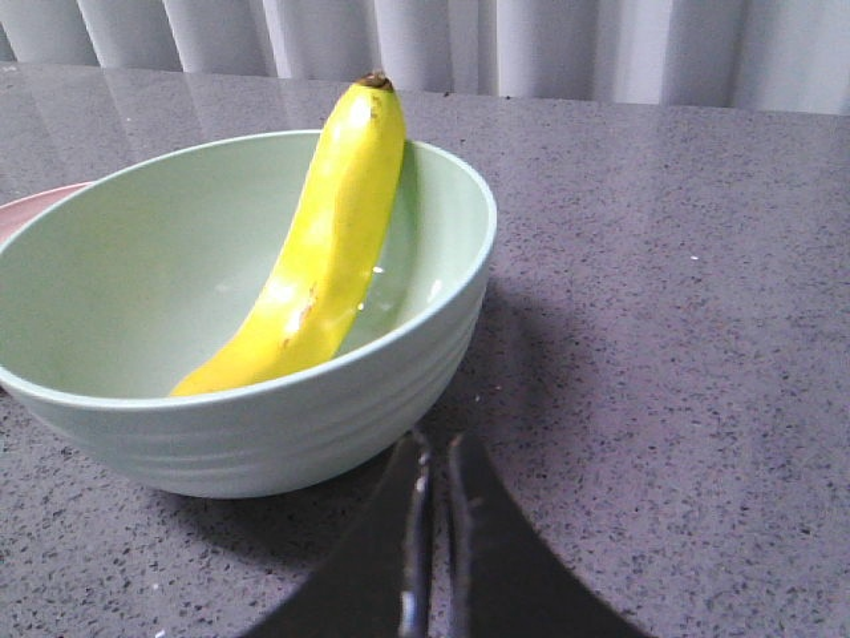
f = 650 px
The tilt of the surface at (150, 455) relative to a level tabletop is 77°.
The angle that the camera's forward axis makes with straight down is 53°.
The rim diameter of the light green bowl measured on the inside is 19.0 cm.
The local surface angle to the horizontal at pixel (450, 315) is 82°.
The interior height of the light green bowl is 8.0 cm.
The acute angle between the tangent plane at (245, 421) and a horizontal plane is 80°.
